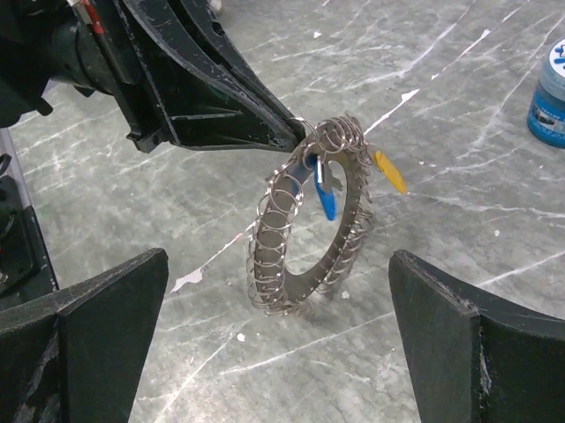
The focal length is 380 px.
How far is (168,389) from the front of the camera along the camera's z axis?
0.32 meters

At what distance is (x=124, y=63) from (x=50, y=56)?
0.09 metres

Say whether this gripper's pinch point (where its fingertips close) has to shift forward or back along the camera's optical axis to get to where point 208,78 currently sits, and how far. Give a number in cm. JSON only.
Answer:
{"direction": "forward", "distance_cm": 5.9}

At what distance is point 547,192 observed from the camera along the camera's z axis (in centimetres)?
30.5

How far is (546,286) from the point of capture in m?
0.27

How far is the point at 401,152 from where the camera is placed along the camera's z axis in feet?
1.21

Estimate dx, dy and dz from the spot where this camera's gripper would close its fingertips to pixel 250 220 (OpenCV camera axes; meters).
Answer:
(-0.030, -0.009, 0.234)

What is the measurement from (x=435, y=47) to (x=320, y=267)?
0.31 metres

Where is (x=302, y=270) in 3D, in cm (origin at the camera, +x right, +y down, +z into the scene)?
(1.8, 5.2, 33.8)

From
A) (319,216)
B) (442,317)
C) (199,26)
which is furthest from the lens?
(319,216)

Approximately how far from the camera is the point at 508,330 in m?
0.07

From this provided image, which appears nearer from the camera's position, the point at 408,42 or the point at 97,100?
the point at 408,42

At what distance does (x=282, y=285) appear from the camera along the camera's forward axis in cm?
24.1

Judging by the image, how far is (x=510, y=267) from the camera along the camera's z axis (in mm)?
285

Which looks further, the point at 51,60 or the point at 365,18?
the point at 365,18

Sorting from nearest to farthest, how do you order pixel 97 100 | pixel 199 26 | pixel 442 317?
pixel 442 317
pixel 199 26
pixel 97 100

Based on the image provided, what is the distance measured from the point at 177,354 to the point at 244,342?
0.06 metres

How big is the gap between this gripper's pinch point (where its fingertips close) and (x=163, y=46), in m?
0.13

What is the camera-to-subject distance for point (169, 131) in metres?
0.24

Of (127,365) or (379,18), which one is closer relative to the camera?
(127,365)

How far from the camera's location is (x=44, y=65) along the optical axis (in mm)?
265

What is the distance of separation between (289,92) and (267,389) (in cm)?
33.1

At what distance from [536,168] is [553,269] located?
0.302 ft

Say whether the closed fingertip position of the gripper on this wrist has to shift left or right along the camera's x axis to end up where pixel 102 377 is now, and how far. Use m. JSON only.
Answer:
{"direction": "left", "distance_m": 0.045}

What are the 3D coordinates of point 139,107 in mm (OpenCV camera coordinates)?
(-87, -64, 235)

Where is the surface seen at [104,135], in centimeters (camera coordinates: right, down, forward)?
(-24.9, -10.7, 54.0)

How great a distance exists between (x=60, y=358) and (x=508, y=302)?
0.334 feet
